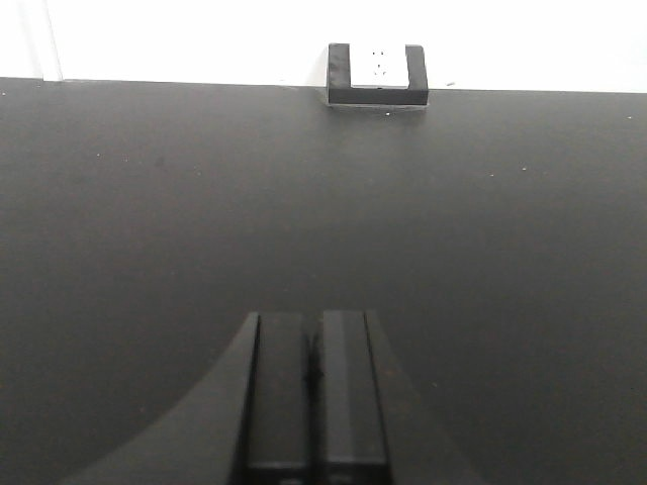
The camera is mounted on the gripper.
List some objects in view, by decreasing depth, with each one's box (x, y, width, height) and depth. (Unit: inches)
white power outlet: [349, 43, 60, 46]; 28.9 in
black outlet holder: [327, 43, 102, 64]; 28.5 in

